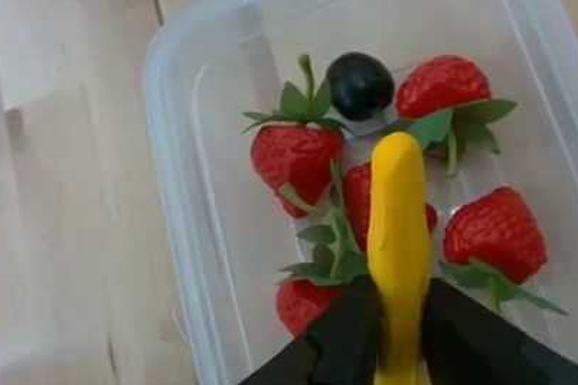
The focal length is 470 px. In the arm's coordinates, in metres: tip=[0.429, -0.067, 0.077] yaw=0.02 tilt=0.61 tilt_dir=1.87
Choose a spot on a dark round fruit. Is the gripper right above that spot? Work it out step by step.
Dark round fruit: pixel (358, 74)
Spot straight below the gripper: (400, 296)
Gap right in the image ≈ -0.021 m
Gap up in the image ≈ 0.094 m
Image right, in the arm's axes = (cos(yaw), sin(yaw)) = (cos(0.02), sin(0.02)) = (1.000, 0.020)
Image up, in the arm's axes = (-sin(yaw), cos(yaw)) = (-0.020, 1.000)
Move = gap right * image right + gap up * image up = -0.021 * (1.000, 0.020) + 0.094 * (-0.020, 1.000) = (-0.023, 0.094) m
Goal = tip + move = (0.429, -0.067) + (-0.023, 0.094) = (0.406, 0.027) m
Length of the move = sqrt((-0.023)^2 + 0.094^2) = 0.097 m
Lined up (within 0.02 m)? 0.097 >= 0.02, so no
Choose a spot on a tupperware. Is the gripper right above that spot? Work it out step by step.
Tupperware: pixel (402, 6)
Spot straight below the gripper: (400, 296)
Gap right in the image ≈ -0.004 m
Gap up in the image ≈ 0.146 m
Image right, in the arm's axes = (cos(yaw), sin(yaw)) = (cos(0.02), sin(0.02)) = (1.000, 0.020)
Image up, in the arm's axes = (-sin(yaw), cos(yaw)) = (-0.020, 1.000)
Move = gap right * image right + gap up * image up = -0.004 * (1.000, 0.020) + 0.146 * (-0.020, 1.000) = (-0.007, 0.146) m
Goal = tip + move = (0.429, -0.067) + (-0.007, 0.146) = (0.422, 0.079) m
Length of the move = sqrt((-0.007)^2 + 0.146^2) = 0.146 m
Lined up (within 0.02 m)? 0.146 >= 0.02, so no
